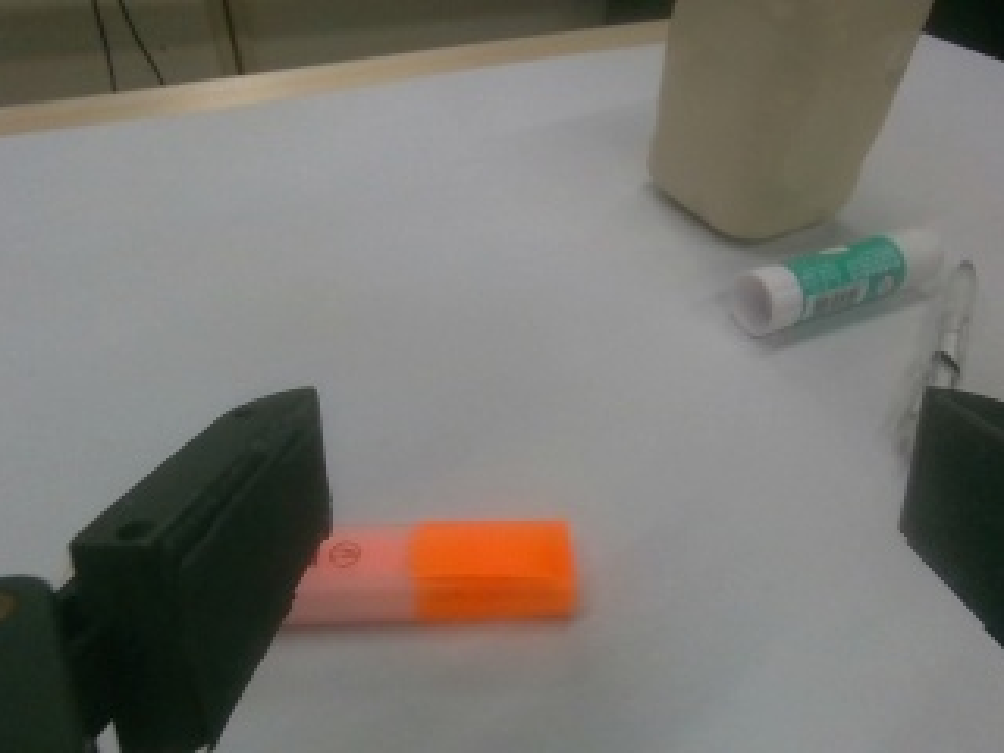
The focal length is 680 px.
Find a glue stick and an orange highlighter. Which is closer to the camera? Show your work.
Glue stick: pixel (829, 280), depth ≈ 26.3 cm
Orange highlighter: pixel (437, 572), depth ≈ 17.1 cm
Depths: 17.1 < 26.3
Closer: orange highlighter
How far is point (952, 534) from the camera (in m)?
0.09
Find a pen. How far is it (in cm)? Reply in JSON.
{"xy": [958, 290], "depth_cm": 29.3}
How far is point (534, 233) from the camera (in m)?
0.31
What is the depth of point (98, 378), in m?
0.23
